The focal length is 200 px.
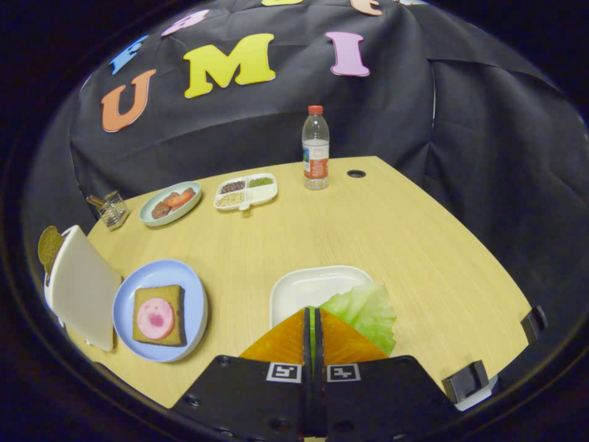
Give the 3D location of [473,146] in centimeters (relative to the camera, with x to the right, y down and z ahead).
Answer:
(66.5, -34.3, 46.0)

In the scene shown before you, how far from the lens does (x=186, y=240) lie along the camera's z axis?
0.375 meters

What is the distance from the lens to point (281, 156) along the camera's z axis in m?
0.771

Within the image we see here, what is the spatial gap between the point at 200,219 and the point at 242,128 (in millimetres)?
460

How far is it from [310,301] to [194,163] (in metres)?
0.742

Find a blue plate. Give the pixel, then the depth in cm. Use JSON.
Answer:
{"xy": [196, 294], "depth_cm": 24.4}

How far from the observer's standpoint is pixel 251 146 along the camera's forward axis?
72.1 centimetres

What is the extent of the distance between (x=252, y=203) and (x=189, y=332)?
0.335m

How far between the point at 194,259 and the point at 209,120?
61.1 cm

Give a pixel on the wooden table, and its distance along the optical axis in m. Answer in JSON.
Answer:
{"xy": [388, 233], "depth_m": 0.336}

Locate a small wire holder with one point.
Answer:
[113, 210]

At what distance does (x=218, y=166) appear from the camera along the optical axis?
2.423 feet

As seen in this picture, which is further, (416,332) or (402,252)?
(402,252)

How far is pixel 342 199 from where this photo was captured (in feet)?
1.475

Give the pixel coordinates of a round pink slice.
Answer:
[154, 318]

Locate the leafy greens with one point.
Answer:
[367,310]

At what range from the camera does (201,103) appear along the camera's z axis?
56.1 centimetres

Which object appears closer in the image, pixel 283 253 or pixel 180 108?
pixel 283 253

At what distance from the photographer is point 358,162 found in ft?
2.098

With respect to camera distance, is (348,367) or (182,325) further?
(182,325)

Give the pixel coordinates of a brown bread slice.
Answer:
(49, 245)

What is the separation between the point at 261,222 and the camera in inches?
16.21

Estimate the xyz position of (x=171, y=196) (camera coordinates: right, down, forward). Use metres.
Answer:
(-0.384, -0.088, 0.520)
